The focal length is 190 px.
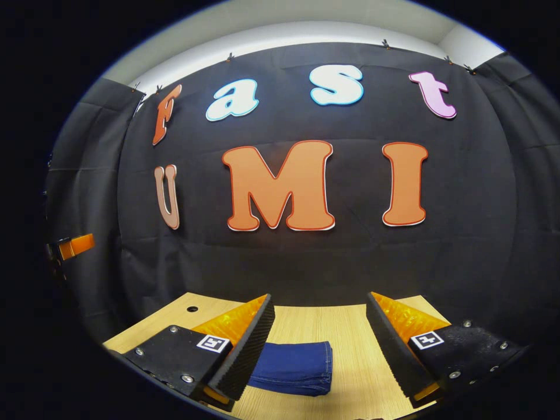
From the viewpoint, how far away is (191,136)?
2.172 ft

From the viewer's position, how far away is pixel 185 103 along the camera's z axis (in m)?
0.65

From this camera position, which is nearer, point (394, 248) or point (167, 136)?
point (394, 248)

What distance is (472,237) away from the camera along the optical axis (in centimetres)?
40.1

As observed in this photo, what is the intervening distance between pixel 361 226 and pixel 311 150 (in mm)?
305

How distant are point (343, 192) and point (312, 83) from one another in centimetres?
44.8

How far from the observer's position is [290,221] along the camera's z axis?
579mm

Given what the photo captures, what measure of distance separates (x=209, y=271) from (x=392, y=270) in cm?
70.9

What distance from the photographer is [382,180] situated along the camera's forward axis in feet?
1.62

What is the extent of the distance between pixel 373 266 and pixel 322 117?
22.69 inches

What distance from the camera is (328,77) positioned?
492 mm

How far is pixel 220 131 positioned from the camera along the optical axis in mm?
613

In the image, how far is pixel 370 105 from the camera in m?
0.47

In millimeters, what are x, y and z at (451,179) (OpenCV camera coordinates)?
(560, -125, 424)

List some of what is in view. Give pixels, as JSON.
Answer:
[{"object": "pale wooden worktop", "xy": [349, 350]}]

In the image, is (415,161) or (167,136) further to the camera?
(167,136)

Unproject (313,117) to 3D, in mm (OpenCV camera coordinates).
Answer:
(94, -337, 530)
